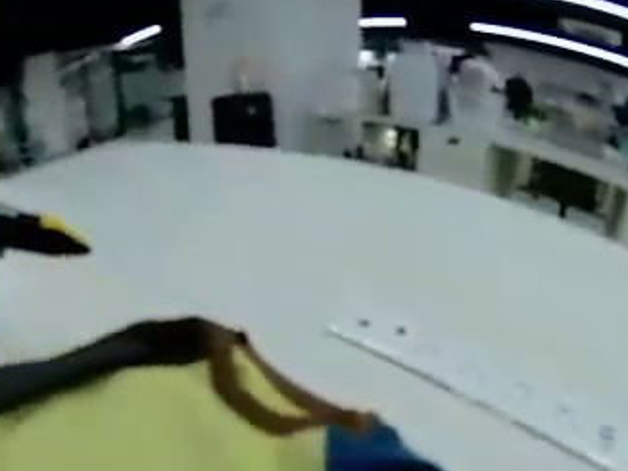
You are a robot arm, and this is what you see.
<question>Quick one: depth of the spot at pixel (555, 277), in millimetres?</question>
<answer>It's roughly 452 mm from the lens.</answer>
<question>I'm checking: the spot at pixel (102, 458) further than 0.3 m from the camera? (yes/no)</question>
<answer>no</answer>
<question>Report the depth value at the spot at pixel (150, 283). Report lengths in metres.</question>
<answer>Maybe 0.415 m.</answer>
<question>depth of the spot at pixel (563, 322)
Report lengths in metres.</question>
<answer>Estimated at 0.362 m.</answer>
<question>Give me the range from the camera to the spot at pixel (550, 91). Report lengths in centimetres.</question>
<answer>Maybe 412.2 cm.</answer>
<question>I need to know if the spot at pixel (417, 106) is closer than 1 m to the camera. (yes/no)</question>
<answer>no</answer>
